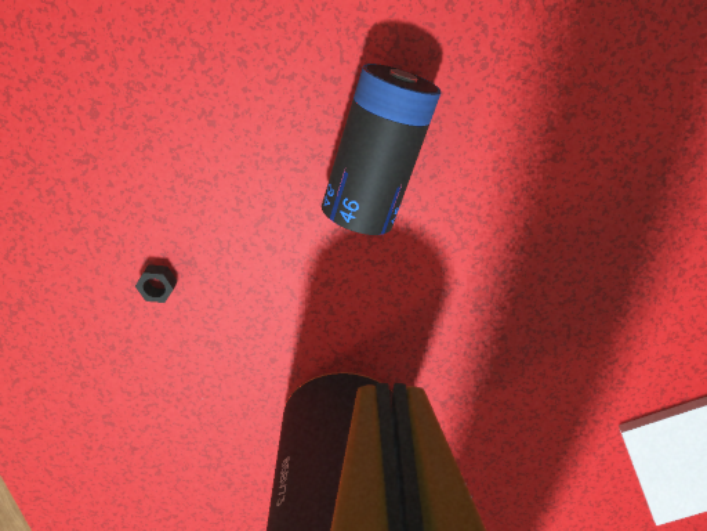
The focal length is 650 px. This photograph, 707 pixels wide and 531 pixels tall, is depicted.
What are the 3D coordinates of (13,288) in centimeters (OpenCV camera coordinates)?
(-13.5, 0.9, 25.9)

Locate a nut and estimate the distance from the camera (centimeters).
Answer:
(152, 291), 25.5 centimeters

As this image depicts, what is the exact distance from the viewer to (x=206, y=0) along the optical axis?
20.6cm

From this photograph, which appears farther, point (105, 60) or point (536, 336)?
point (536, 336)

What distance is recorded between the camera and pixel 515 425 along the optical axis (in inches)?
11.50

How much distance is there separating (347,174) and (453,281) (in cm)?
7.1

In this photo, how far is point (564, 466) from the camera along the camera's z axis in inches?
11.99

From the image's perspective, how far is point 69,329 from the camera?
0.268 metres

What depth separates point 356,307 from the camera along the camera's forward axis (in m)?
0.262

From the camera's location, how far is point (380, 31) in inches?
8.28

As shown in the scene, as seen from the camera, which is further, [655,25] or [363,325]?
[363,325]

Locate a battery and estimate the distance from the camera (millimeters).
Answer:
(379, 148), 203 millimeters

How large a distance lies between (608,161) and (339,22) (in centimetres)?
10.6

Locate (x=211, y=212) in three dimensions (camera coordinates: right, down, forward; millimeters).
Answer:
(-53, -20, 242)

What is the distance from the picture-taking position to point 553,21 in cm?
20.9

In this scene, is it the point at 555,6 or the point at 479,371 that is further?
the point at 479,371

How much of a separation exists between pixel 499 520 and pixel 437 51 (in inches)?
9.02

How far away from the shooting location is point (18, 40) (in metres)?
0.212

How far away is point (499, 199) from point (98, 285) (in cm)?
15.9
